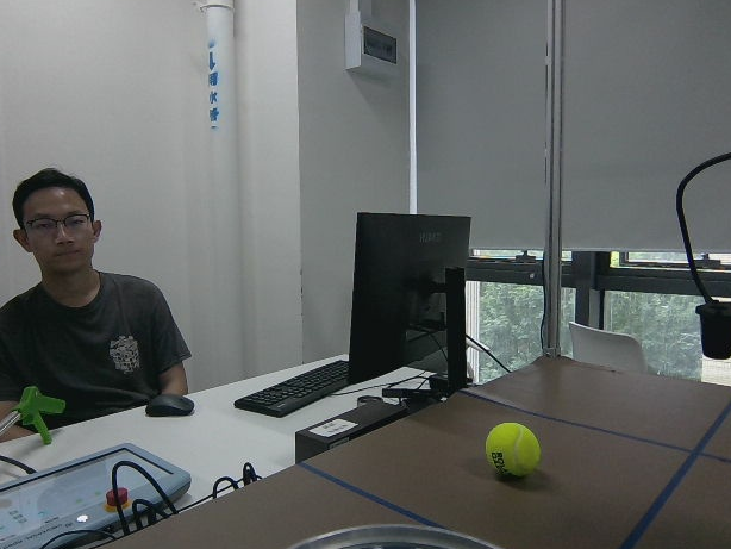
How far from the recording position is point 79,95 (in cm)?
220.0

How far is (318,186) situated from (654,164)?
135.5cm

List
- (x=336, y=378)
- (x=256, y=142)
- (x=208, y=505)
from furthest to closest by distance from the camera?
(x=256, y=142)
(x=336, y=378)
(x=208, y=505)

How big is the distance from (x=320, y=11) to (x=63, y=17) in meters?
1.025

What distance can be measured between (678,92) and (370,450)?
197.8 centimetres

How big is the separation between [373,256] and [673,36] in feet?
5.848

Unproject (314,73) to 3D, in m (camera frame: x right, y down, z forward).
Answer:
(-0.218, -0.868, 2.387)

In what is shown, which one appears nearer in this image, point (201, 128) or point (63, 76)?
point (63, 76)

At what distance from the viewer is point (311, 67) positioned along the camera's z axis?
2369 millimetres

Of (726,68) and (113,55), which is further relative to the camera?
(113,55)

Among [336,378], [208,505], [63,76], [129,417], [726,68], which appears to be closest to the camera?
[208,505]

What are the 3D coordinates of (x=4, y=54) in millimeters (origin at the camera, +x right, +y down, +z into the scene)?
(-1326, -809, 2012)

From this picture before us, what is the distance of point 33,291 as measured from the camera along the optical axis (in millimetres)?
1404

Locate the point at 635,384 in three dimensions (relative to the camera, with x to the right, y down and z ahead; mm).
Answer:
(538, 219, 1103)

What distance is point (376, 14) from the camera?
264.5cm

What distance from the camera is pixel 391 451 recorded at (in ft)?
2.609

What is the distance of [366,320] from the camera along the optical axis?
1.022m

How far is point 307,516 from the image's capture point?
24.45 inches

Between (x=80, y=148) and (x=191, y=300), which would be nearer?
(x=80, y=148)

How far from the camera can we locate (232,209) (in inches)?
99.44

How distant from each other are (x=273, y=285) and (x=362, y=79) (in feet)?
3.459

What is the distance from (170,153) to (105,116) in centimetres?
30.5

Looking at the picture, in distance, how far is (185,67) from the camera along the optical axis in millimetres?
2504
